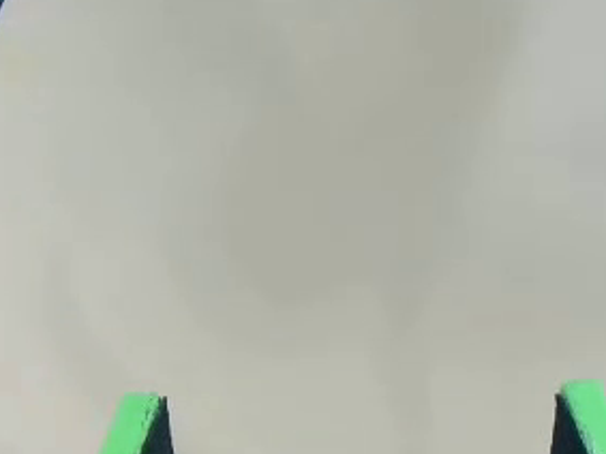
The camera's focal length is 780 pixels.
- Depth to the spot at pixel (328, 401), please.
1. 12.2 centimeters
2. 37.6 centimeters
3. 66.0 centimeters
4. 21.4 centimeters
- 2
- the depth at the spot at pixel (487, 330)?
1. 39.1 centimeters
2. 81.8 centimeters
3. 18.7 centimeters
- 1
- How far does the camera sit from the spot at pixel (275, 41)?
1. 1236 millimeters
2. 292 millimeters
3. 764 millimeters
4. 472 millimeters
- 4
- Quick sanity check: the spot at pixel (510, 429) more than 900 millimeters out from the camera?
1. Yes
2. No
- 2
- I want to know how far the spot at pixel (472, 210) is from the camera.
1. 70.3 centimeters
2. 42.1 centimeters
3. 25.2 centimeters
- 2
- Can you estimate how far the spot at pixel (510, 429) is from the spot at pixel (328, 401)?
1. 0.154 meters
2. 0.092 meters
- 2
